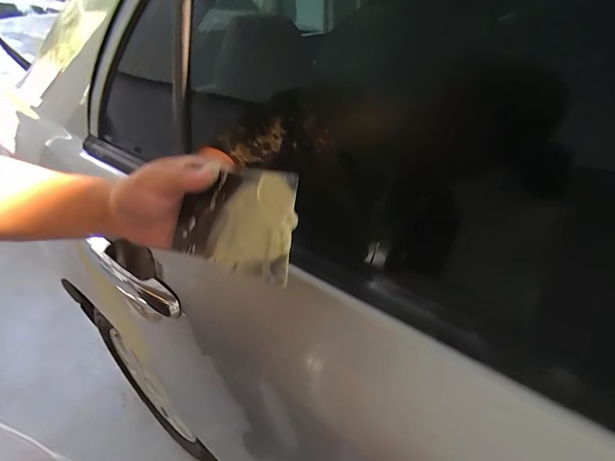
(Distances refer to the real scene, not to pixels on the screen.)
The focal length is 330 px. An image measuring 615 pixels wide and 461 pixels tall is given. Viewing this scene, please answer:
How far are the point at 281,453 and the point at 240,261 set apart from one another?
0.407 m

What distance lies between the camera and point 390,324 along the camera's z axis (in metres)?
0.266

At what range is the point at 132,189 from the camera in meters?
0.260

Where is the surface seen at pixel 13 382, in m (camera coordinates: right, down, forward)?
(-1.156, 0.600, 1.289)

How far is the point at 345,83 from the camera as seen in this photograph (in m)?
0.375

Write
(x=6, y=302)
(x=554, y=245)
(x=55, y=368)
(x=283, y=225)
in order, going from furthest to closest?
(x=6, y=302) > (x=55, y=368) > (x=554, y=245) > (x=283, y=225)

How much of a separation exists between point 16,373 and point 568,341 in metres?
1.901

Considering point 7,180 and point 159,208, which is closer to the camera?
point 159,208

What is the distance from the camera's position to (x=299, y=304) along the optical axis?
386mm

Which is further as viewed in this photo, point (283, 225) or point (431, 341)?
point (431, 341)

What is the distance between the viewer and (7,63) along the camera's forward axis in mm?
1021

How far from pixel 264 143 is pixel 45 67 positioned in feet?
2.545

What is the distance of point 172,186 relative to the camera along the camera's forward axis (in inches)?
10.16

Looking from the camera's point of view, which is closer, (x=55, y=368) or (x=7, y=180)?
(x=7, y=180)

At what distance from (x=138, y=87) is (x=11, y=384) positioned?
4.137ft

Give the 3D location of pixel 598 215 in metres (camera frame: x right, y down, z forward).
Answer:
(0.618, -0.033, 0.697)

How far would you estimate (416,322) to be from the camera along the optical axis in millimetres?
253

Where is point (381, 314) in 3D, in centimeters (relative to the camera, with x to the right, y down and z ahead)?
(6.0, 6.9, 26.7)

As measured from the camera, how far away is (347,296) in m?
0.282

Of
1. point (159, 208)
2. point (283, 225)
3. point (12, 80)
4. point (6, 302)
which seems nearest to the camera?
point (283, 225)

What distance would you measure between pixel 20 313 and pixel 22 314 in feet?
0.058

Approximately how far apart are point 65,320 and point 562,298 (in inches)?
75.41

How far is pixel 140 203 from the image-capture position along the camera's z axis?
264mm
